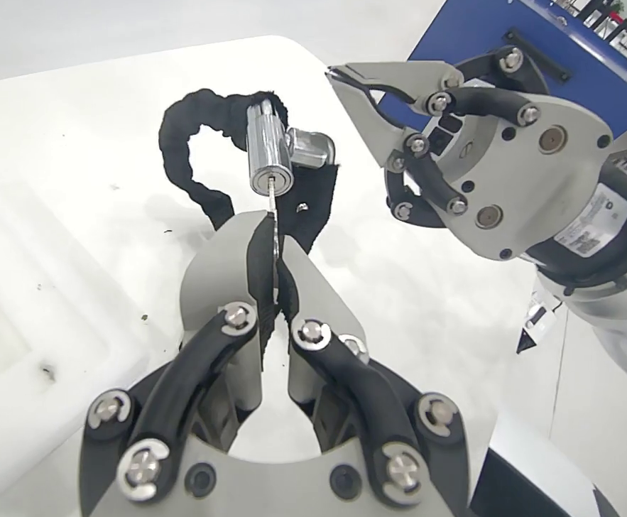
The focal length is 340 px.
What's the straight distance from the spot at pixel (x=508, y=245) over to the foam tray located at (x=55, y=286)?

roughly 10.3 in

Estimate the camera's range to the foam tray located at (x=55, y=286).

roughly 7.9 in

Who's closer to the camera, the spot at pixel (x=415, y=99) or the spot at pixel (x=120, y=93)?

the spot at pixel (x=415, y=99)

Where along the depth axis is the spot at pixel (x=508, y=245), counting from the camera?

roughly 6.6 in

